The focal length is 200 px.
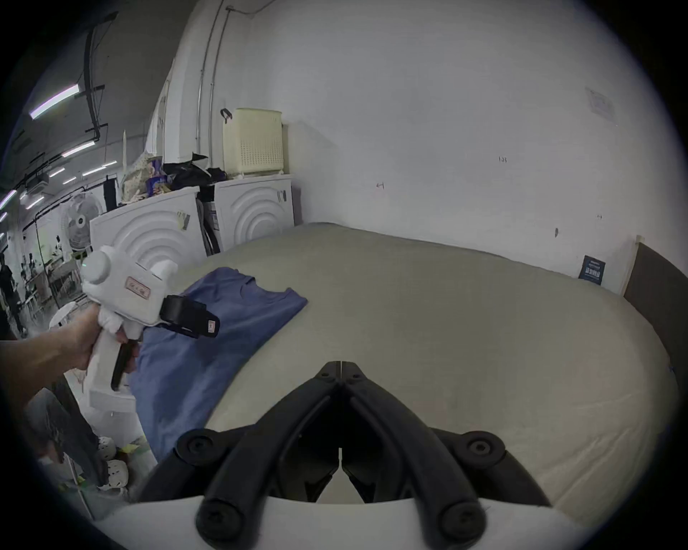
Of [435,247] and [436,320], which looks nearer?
[436,320]

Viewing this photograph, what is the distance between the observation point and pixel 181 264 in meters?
0.774

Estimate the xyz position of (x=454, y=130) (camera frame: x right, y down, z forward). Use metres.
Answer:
(0.531, -0.696, 0.721)

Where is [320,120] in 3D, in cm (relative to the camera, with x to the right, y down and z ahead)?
(-15.1, -101.0, 107.9)

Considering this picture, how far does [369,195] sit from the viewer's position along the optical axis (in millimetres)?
1117

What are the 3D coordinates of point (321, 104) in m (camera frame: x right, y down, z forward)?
(-0.144, -1.123, 1.022)

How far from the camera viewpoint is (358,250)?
0.828 metres

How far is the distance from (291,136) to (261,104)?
571 millimetres

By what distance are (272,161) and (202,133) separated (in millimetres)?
916

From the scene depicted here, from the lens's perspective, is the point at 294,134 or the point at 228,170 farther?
the point at 294,134

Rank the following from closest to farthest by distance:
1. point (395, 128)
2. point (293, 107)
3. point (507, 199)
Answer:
point (507, 199) < point (395, 128) < point (293, 107)

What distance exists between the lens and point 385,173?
1.012m

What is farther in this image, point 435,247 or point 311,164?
point 311,164

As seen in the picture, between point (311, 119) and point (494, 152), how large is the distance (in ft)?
3.702

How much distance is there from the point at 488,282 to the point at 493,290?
0.177 ft

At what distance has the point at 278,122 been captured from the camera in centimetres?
111.7

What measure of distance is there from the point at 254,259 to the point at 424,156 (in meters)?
0.930

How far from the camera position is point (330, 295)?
508 mm

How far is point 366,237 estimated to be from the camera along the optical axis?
3.313 feet

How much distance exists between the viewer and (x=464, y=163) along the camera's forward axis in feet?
2.503

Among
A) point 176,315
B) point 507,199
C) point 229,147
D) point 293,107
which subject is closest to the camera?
point 176,315

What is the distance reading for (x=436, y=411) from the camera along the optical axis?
22.0 cm

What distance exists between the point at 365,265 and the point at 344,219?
0.681 metres
